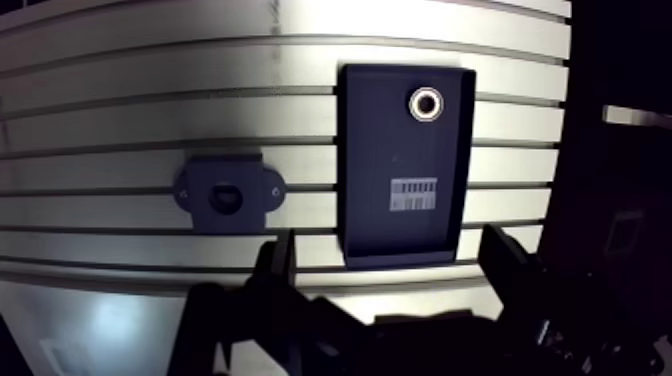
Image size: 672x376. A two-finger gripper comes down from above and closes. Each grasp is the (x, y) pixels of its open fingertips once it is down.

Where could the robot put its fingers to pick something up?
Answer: [[441, 193], [471, 189]]

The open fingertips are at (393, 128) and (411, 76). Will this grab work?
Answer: No

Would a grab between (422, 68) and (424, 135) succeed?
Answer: Yes

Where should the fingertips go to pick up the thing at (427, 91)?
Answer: [[413, 127], [433, 77]]

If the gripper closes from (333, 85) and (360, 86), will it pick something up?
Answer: No

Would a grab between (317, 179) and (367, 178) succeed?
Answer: Yes

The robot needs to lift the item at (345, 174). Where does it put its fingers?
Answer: [[327, 158], [357, 159]]

